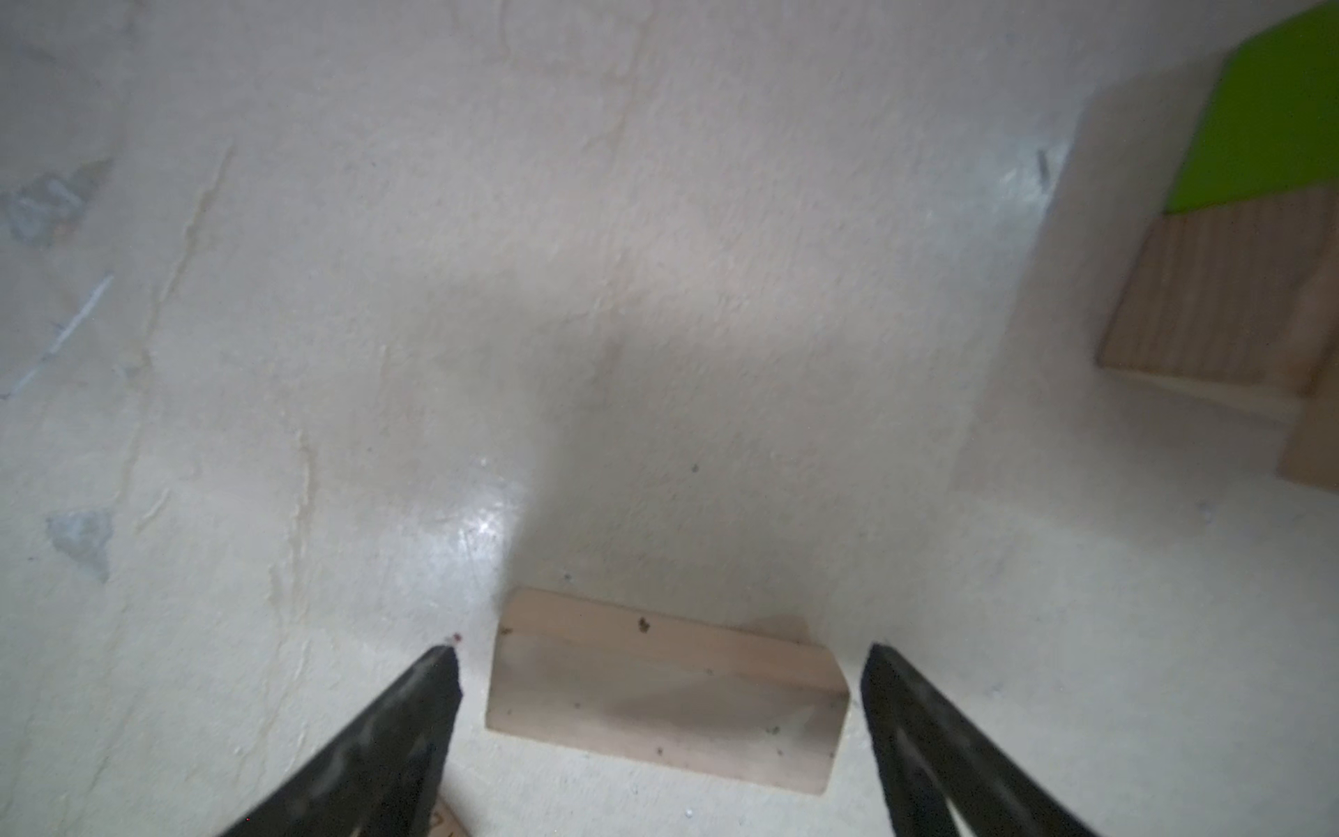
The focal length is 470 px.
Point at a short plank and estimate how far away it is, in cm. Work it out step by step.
Location: (656, 713)
Edges: (494, 652), (844, 720)
Size in the image = √((844 − 494)² + (720 − 652)²) = 357 px
Physical size ≈ 7.3 cm
Distance = focal length × physical size / size in the image = 470 × 7.3 / 357 = 9.6 cm
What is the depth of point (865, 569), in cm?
10.8
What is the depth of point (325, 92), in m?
0.094
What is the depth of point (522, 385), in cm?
10.3
